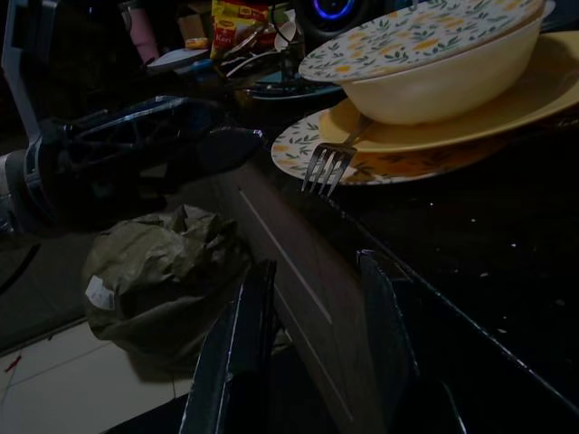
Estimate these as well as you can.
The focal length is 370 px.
The spot at (123, 282) lies at roughly ninety-six centimetres from the camera.
Of the spot at (101, 179) and the spot at (560, 39), the one with the larger depth is the spot at (560, 39).
Between the spot at (242, 61) and the spot at (382, 137), the greater distance from the camera belongs to the spot at (242, 61).
The spot at (450, 40) has a depth from the camera of twenty-five centimetres.
The spot at (20, 91) sits eighteen centimetres from the camera.
